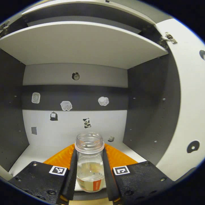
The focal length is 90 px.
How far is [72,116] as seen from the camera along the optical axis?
335 millimetres

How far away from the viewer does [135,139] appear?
1.113ft

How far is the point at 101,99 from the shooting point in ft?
1.199

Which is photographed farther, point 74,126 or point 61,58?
point 74,126

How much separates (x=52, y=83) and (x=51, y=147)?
0.317m

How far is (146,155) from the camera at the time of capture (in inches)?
10.18

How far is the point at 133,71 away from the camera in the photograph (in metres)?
0.366

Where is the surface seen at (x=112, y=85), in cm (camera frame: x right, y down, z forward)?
(4.5, -8.1, 37.7)

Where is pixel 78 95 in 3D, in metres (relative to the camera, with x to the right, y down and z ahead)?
(-0.092, -0.030, 0.335)

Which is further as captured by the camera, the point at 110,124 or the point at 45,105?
the point at 110,124

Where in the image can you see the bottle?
(90, 161)

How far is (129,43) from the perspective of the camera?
0.644ft

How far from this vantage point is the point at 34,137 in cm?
28.9

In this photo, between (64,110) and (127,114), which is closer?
(64,110)

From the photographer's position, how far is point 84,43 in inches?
7.62

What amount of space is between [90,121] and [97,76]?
0.682 ft

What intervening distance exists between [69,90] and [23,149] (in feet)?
1.182

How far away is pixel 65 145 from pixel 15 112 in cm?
26.7
